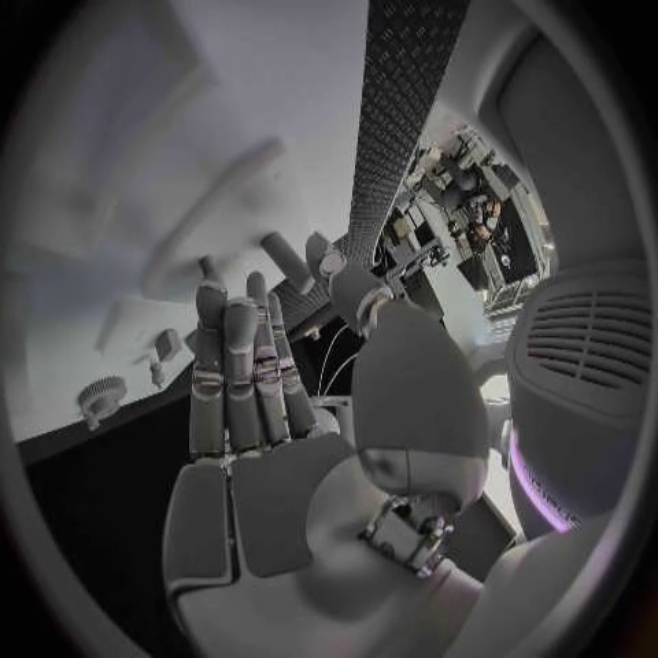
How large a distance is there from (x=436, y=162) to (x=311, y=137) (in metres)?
2.766

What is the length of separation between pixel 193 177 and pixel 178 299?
8.5 cm

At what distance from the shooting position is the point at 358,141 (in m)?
0.105

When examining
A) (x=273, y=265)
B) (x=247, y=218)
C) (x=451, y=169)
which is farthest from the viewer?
(x=451, y=169)

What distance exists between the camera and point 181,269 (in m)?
0.094

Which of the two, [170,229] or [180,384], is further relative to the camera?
[180,384]

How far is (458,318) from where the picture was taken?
10.012ft

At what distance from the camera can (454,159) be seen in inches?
61.98

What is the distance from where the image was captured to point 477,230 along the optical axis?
196.7cm

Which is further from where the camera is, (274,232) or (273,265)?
(273,265)

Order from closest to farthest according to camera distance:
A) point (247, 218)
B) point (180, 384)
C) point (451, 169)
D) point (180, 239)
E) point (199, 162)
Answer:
point (199, 162)
point (180, 239)
point (247, 218)
point (180, 384)
point (451, 169)

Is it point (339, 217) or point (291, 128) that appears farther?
point (339, 217)

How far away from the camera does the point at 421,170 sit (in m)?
1.791

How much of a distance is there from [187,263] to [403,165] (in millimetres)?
222

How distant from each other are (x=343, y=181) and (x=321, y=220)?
40mm

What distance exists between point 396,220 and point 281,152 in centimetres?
142.3

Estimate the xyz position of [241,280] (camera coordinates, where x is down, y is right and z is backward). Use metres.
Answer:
(-0.036, -0.079, -0.163)

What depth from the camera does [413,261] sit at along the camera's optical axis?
1.238 meters

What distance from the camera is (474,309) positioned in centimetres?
290.3

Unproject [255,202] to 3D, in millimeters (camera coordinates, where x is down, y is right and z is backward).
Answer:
(-60, -41, -96)

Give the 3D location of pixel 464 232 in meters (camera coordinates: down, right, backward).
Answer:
(-1.157, 2.121, -2.157)

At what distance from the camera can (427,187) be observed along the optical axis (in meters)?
1.875

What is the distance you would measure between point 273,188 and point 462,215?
3239mm
